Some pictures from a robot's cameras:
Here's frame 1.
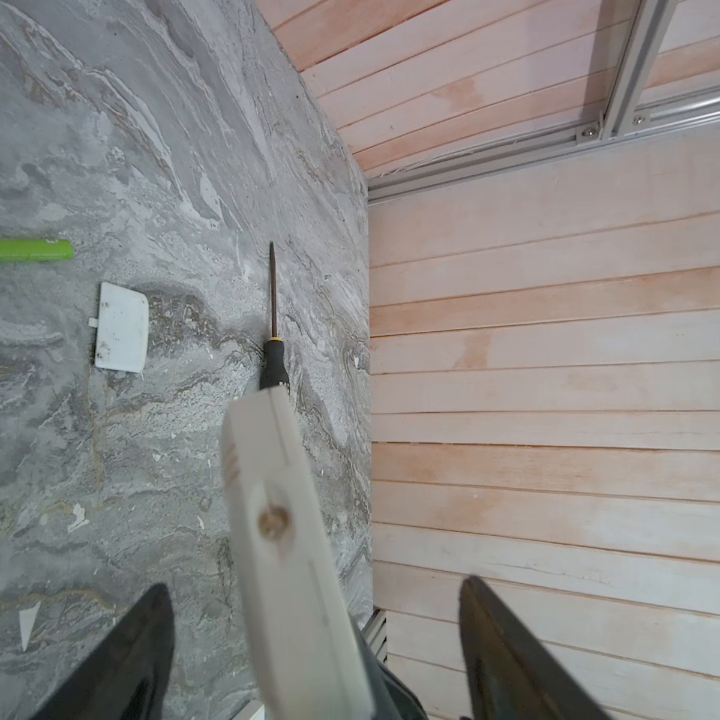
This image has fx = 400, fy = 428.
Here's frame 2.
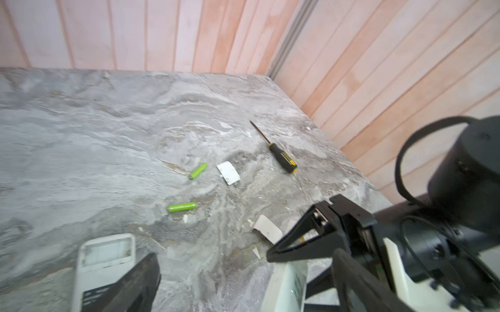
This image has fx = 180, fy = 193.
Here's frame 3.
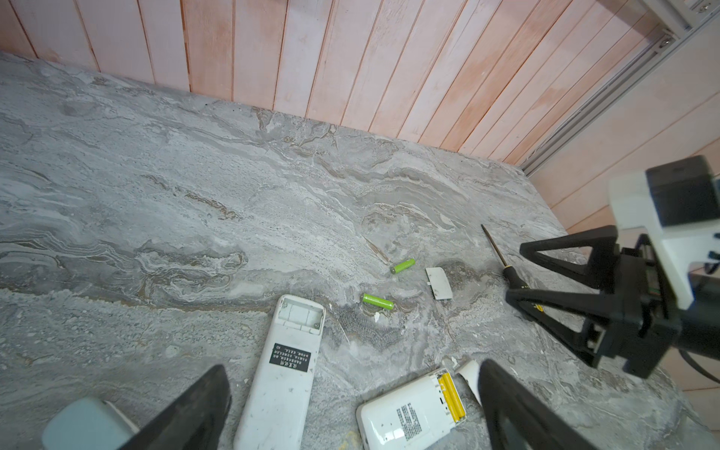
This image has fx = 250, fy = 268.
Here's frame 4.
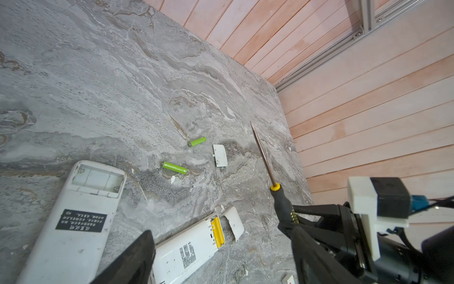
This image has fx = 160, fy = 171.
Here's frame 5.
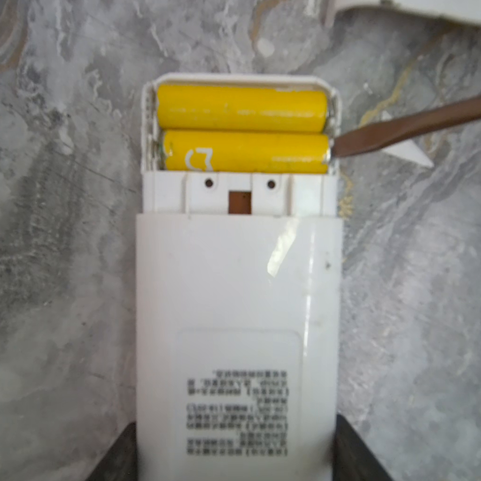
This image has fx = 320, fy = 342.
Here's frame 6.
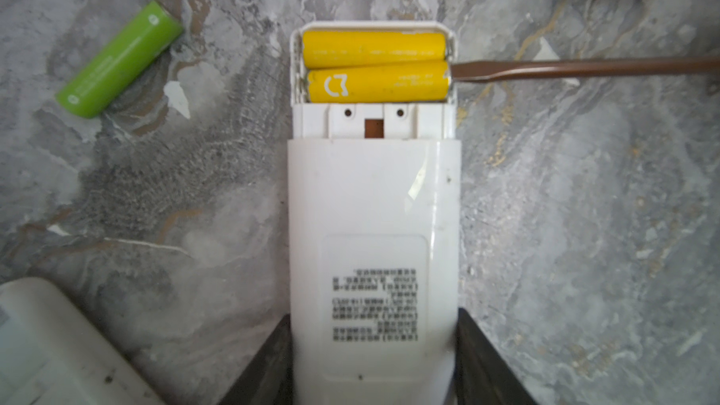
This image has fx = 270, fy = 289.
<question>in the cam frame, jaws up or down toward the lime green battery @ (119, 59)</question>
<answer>Up, as the camera sees it.</answer>
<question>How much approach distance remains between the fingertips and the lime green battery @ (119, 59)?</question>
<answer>Roughly 1.2 inches ahead of the tips.</answer>
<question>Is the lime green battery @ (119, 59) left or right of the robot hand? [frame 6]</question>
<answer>Pretty sure it's left.</answer>
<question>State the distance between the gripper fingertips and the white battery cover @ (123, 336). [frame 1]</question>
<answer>About 8.2 inches straight-line.</answer>
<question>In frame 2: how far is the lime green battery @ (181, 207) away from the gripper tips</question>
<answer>Approximately 8.4 inches.</answer>
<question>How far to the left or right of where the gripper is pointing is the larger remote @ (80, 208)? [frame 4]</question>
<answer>For the larger remote @ (80, 208): 5.7 inches to the left.</answer>
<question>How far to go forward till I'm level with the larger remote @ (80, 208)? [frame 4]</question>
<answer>That'd be 2.4 inches.</answer>
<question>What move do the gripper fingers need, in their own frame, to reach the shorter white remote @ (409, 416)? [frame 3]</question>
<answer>The move is 2.4 inches to the right, 7.3 inches down and 3.5 inches forward.</answer>
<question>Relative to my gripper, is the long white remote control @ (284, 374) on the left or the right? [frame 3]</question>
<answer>Should be left.</answer>
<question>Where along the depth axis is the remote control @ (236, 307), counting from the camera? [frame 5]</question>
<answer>3.1 inches, roughly.</answer>
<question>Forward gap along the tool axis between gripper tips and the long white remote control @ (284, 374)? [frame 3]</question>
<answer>Approximately 3.7 inches.</answer>
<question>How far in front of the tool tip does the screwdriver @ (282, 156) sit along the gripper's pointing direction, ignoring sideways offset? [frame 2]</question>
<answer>Roughly 13.6 inches ahead of the tips.</answer>
